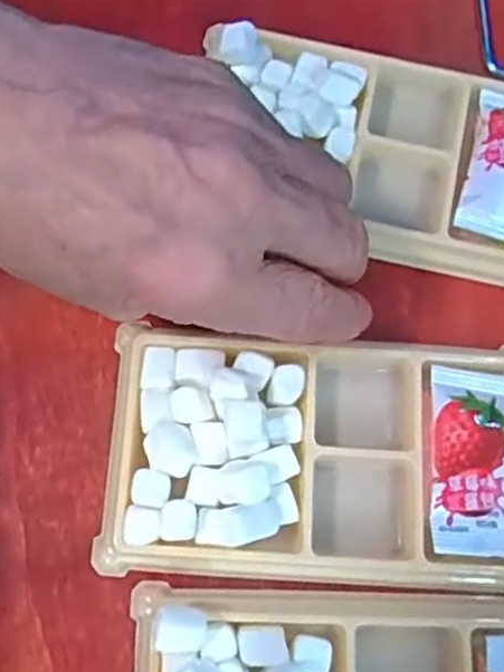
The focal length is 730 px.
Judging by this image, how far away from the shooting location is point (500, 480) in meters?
0.225

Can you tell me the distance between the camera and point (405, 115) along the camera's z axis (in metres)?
0.279

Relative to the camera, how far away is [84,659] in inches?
8.46

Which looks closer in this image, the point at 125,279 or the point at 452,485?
the point at 125,279

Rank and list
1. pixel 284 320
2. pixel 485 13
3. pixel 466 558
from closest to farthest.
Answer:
pixel 284 320, pixel 466 558, pixel 485 13

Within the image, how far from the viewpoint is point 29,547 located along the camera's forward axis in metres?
0.224

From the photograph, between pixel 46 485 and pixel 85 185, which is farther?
pixel 46 485

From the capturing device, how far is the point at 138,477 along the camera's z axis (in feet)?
0.723

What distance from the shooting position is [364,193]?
26.7 cm

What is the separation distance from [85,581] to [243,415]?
0.071 m

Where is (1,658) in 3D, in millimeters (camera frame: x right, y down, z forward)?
(-75, 97, 215)

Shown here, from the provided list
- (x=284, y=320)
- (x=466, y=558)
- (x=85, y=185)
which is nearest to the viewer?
(x=85, y=185)

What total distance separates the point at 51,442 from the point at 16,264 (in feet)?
0.235

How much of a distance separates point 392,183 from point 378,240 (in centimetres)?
3.2

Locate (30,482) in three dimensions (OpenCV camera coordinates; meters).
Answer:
(-0.071, 0.047, 0.231)

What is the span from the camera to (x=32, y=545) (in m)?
0.224

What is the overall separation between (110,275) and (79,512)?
90 millimetres

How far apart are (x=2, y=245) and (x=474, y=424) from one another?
0.489 feet

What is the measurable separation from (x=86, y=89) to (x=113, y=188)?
25mm

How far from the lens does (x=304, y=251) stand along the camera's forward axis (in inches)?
7.56

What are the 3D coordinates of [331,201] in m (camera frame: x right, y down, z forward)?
(0.021, -0.036, 0.198)

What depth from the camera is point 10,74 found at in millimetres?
172
